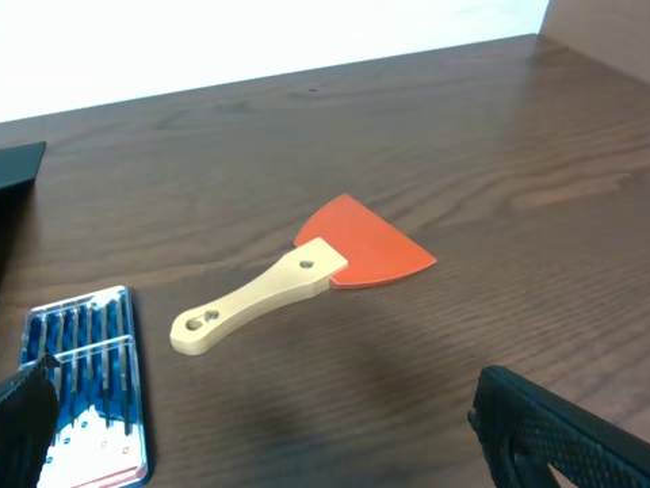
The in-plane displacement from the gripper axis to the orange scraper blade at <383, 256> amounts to 3 inches right and 3 inches down.
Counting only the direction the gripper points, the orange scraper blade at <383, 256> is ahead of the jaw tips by 8 inches.
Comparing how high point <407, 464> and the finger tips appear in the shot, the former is lower.
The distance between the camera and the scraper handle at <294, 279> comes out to 12 inches.
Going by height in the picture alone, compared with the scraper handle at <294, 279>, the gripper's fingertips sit lower.
